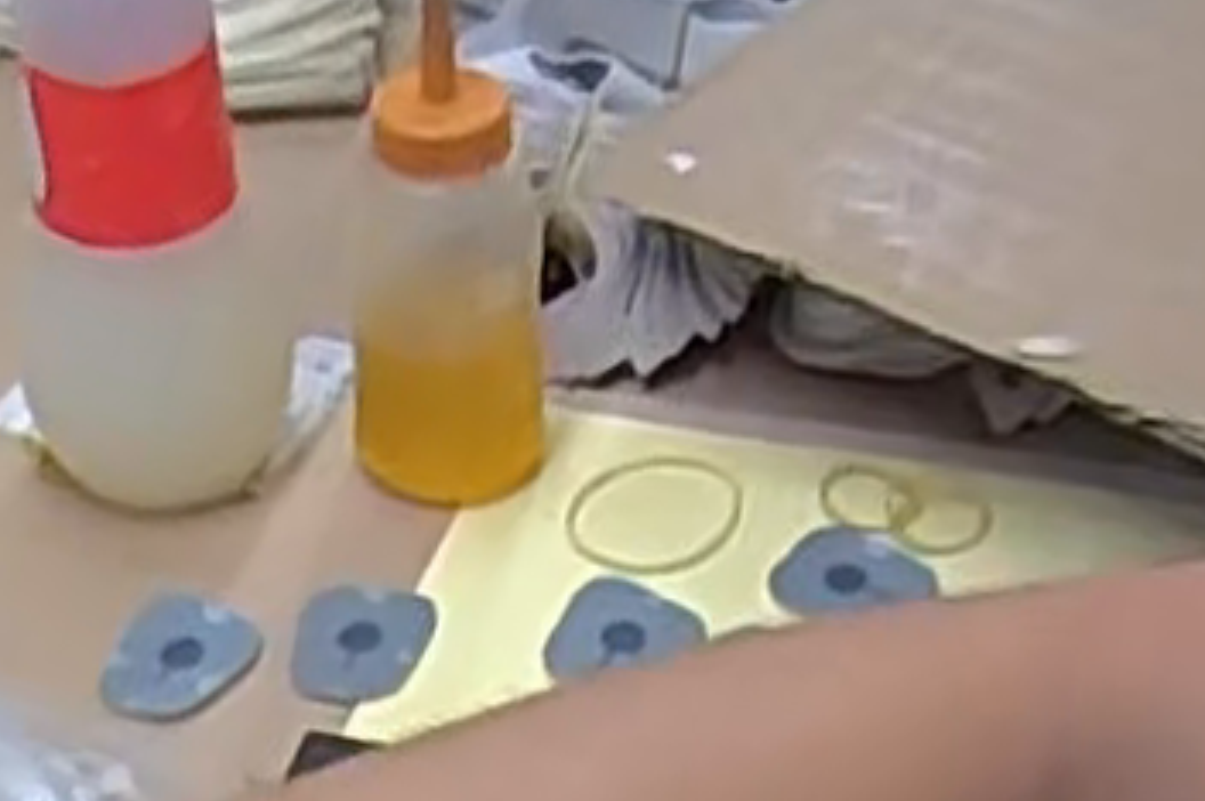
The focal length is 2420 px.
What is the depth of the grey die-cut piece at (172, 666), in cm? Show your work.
Opposite edges: (107, 658), (260, 658)
Physical size ≈ 3.8 cm
Size in the image = 260 - 107 = 153 px
Distance from the camera = focal length * physical size / size in the image = 2420 * 3.8 / 153 = 60.1 cm
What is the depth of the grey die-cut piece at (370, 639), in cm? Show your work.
Opposite edges: (291, 645), (427, 645)
Physical size ≈ 3.4 cm
Size in the image = 427 - 291 = 136 px
Distance from the camera = focal length * physical size / size in the image = 2420 * 3.4 / 136 = 60.5 cm
